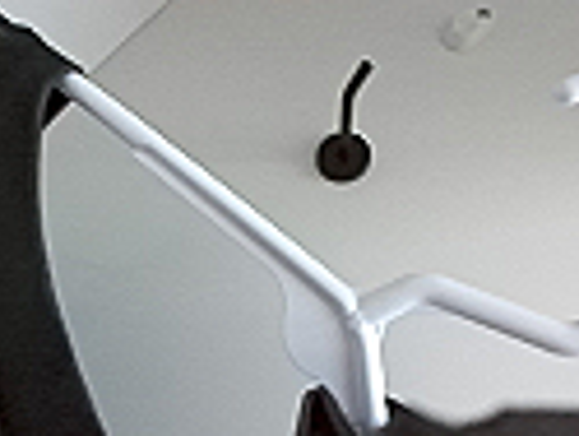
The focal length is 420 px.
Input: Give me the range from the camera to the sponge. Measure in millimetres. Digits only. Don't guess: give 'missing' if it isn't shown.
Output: missing
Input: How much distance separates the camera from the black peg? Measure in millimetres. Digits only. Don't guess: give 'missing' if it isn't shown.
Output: 313
